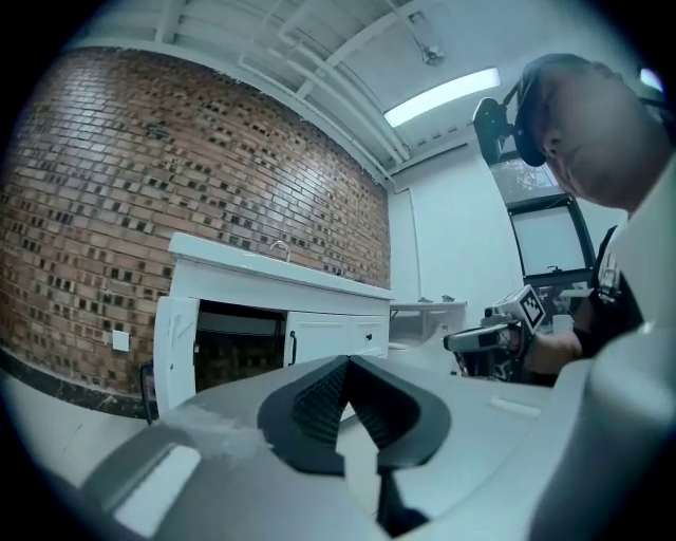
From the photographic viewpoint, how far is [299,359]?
510 mm

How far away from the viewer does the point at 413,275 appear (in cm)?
172.9

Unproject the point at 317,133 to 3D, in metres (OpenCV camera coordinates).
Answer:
(-0.240, -1.405, 1.303)

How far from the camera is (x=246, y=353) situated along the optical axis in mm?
735

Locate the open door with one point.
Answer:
[174, 354]

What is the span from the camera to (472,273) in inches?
50.64

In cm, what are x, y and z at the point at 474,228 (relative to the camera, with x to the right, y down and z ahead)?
(136.8, -44.8, 132.3)

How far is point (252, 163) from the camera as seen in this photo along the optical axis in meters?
0.873

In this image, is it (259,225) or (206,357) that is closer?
(206,357)

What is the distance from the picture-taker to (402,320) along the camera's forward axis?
5.553ft

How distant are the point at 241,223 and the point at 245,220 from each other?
34 millimetres

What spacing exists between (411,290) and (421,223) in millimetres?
811

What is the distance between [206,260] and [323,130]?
183.4cm

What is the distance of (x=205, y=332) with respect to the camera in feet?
2.013

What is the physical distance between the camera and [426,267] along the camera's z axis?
163.6 centimetres

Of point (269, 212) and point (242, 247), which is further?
point (269, 212)

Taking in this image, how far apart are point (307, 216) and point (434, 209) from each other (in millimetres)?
1492
